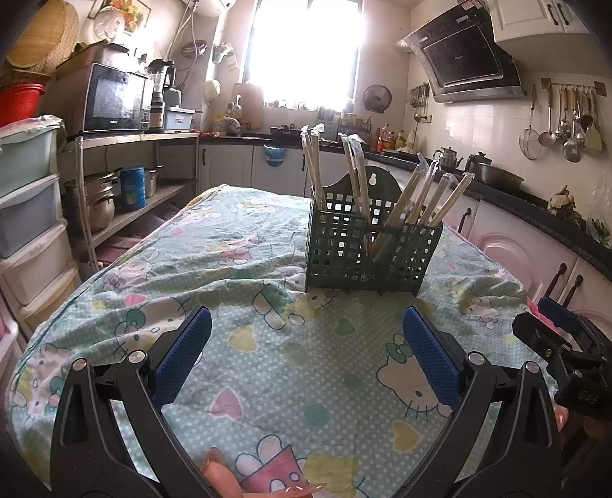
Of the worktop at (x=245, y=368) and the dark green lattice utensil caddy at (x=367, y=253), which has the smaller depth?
worktop
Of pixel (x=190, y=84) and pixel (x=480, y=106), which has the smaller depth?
pixel (x=480, y=106)
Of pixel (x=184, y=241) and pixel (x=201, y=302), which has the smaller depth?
pixel (x=201, y=302)
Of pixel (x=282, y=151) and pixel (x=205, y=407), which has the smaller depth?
pixel (x=205, y=407)
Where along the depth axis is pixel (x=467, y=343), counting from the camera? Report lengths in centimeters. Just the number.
22.3
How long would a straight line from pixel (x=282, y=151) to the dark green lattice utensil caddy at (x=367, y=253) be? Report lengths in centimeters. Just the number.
141.2
